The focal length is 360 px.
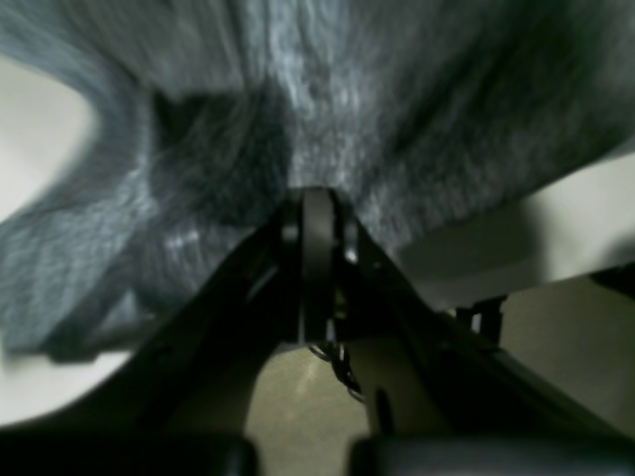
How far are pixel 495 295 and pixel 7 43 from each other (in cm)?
19.2

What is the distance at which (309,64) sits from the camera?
125mm

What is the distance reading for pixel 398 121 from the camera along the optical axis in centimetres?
12.8

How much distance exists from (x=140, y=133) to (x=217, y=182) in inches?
1.17

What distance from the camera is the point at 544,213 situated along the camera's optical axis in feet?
0.453

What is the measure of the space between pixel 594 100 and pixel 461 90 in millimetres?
52

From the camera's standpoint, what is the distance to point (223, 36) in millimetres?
122

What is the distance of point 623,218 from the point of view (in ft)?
0.462

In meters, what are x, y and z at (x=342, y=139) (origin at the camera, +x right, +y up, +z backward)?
(0.009, 0.035, -0.127)

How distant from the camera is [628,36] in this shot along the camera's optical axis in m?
0.131

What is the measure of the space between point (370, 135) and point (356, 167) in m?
0.012

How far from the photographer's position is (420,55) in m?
0.129

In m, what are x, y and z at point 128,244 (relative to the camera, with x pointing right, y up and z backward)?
(-0.067, -0.002, -0.126)

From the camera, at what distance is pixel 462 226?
13.4 cm

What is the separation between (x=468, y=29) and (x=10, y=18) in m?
0.153

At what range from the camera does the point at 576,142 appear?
136 millimetres

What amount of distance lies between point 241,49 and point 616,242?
160 mm

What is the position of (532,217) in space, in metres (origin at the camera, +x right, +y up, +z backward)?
(0.083, 0.008, -0.138)
